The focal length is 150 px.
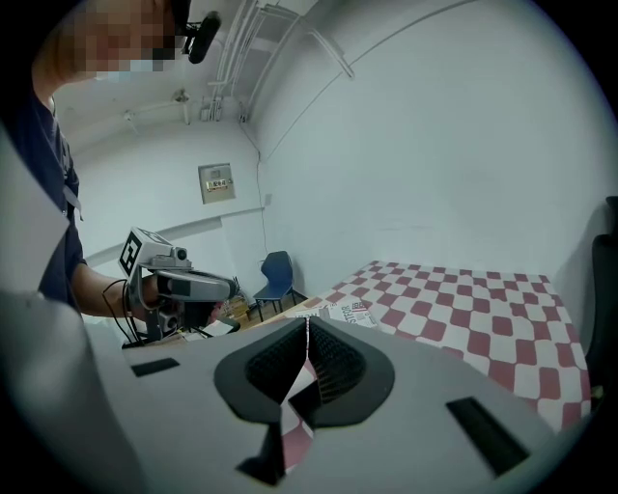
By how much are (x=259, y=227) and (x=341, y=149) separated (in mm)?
1491

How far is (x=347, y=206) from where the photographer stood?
943mm

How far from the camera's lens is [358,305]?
486 mm

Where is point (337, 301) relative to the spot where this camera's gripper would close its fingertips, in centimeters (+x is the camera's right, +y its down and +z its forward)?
(12.9, 19.9, 48.9)

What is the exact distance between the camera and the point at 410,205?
63.4cm

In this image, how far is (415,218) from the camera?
2.074 feet

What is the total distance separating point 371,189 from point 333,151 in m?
0.353

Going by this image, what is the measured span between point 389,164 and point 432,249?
483 millimetres

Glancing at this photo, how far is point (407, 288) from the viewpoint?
1.777 feet

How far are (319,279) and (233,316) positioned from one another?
1.232 m

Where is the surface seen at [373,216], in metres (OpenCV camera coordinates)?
(0.385, -0.161, 0.826)

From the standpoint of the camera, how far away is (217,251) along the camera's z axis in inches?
68.74

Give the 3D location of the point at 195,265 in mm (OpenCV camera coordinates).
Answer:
(-1477, 294, 1599)

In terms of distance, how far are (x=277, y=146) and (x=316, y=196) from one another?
26.89 inches

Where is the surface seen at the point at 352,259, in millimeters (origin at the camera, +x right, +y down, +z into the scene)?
(327, 118, 1054)

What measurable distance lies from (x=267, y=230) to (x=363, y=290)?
1677 mm

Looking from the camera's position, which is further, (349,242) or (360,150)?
(349,242)

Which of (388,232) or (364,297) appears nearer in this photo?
(364,297)

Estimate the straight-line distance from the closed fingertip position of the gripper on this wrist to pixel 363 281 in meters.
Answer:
0.689

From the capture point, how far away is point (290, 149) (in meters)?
1.135

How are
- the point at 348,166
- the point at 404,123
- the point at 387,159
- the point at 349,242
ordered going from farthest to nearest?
the point at 349,242
the point at 348,166
the point at 387,159
the point at 404,123

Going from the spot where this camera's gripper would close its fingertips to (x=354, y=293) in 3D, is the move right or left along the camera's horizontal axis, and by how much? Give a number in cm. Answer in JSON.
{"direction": "right", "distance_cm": 21.5}

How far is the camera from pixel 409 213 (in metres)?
0.650

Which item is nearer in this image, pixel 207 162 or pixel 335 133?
pixel 335 133

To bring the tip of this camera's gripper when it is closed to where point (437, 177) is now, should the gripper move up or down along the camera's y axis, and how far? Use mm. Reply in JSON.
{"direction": "up", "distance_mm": 343}

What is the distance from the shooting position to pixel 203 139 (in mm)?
1095

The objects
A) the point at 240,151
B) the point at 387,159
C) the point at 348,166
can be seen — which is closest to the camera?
the point at 387,159
